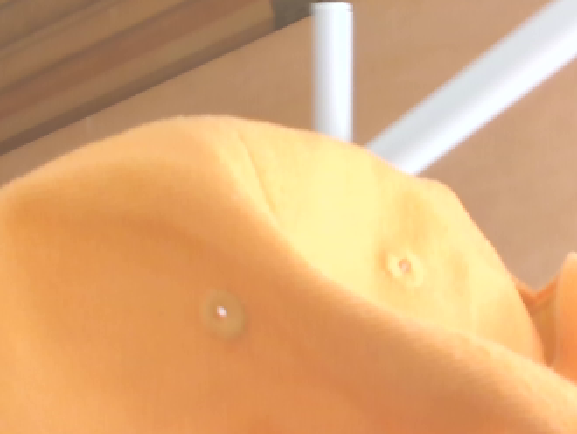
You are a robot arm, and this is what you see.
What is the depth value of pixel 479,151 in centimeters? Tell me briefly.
160 cm, roughly.
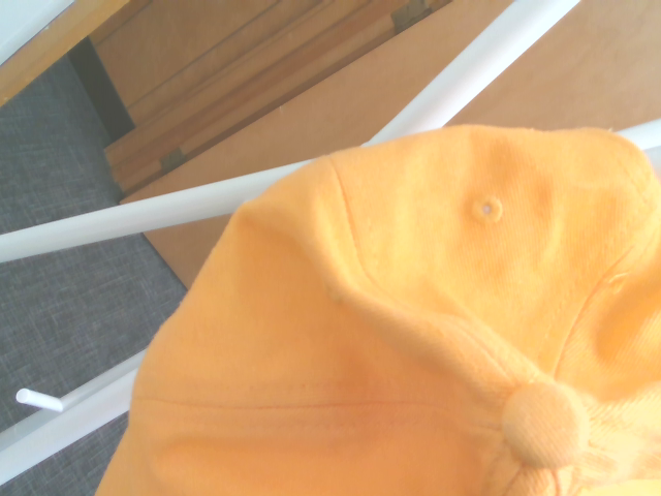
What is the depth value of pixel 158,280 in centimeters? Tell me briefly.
190 cm, roughly.
